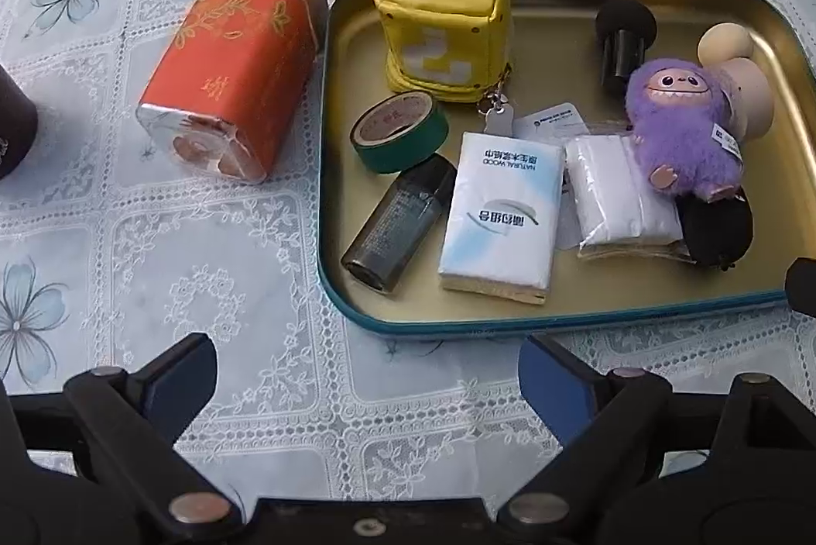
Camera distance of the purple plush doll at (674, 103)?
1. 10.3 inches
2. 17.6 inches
1.
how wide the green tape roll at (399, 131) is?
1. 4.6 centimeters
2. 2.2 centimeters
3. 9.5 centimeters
1.
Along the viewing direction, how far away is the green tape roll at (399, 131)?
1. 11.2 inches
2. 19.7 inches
1.
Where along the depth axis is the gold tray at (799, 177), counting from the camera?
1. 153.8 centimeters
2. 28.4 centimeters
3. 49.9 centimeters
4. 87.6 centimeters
2.
